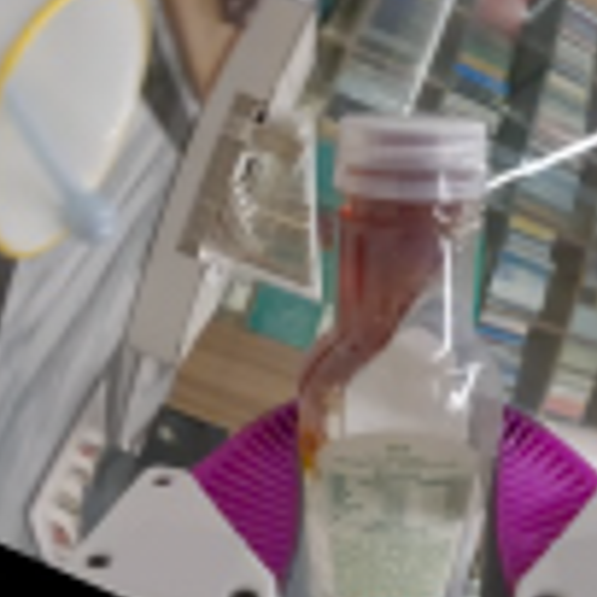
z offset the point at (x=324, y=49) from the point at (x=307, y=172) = 1.49 meters.
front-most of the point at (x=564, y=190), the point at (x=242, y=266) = The point at (x=242, y=266).
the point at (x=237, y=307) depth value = 2.24 meters.
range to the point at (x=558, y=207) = 2.23 meters.
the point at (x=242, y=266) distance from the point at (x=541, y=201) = 1.99 meters.
